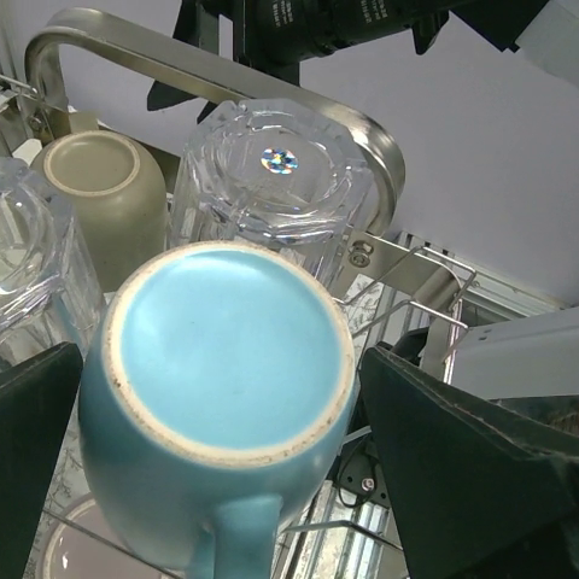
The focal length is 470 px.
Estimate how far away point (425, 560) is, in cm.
10.0
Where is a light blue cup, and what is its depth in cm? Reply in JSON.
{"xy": [216, 401], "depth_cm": 10.3}
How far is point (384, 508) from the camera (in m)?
0.514
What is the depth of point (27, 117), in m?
0.256
